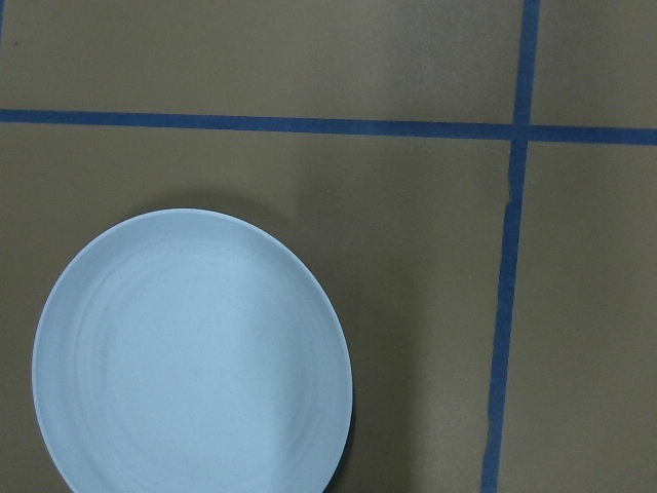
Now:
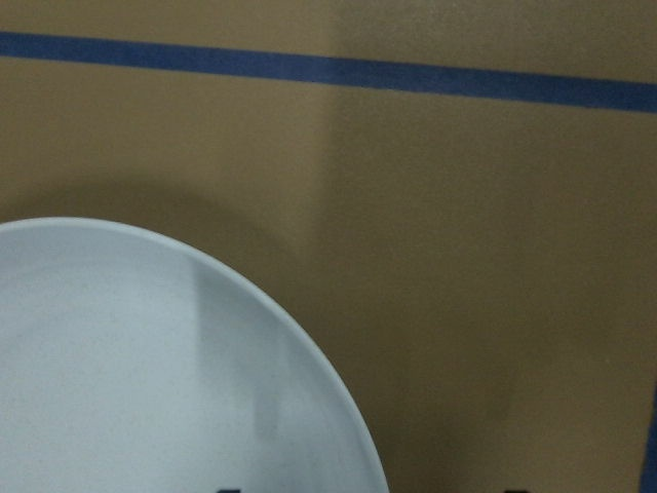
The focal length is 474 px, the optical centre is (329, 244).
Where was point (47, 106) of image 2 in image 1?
[157, 152]
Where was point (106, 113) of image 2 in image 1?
[190, 155]
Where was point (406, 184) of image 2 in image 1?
[356, 185]
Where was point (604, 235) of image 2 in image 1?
[466, 207]
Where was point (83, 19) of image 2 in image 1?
[177, 103]
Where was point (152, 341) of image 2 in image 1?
[219, 279]
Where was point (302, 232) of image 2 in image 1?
[300, 215]
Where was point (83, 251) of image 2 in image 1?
[183, 228]
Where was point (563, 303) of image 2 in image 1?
[446, 246]
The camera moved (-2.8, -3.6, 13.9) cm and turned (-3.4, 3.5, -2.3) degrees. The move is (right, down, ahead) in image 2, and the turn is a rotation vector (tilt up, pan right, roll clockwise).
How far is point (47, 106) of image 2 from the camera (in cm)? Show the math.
Same point in image 1: (157, 152)
Lens distortion: small
Corrected for the turn = (157, 152) rotated by (3.4, -3.5, 2.3) degrees = (125, 112)
Shift in x = 125 − 47 = 78 px
Pixels from centre = 125 − 329 = -204 px
Depth = (focal length × move right − pixels from centre × move ahead) ÷ shift = (474 × (-2.8) − (-204) × 13.9) ÷ 78 = (-1327.2 − (-2835.6)) ÷ 78 = 1508.4 ÷ 78 = 19.3 cm
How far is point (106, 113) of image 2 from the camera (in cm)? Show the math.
Same point in image 1: (190, 155)
Lens distortion: small
Corrected for the turn = (190, 155) rotated by (3.4, -3.5, 2.3) degrees = (160, 117)
Shift in x = 160 − 106 = 54 px
Pixels from centre = 160 − 329 = -169 px
Depth = (focal length × move right − pixels from centre × move ahead) ÷ shift = (474 × (-2.8) − (-169) × 13.9) ÷ 54 = (-1327.2 − (-2349.1)) ÷ 54 = 1021.9 ÷ 54 = 18.9 cm
